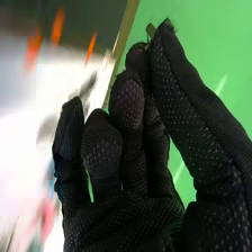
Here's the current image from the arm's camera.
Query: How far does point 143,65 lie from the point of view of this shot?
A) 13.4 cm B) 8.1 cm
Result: B) 8.1 cm
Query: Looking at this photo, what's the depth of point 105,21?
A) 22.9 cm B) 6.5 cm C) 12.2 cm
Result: A) 22.9 cm
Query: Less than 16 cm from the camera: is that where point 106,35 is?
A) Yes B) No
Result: B) No
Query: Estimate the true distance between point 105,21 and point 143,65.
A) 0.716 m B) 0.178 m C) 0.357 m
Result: B) 0.178 m
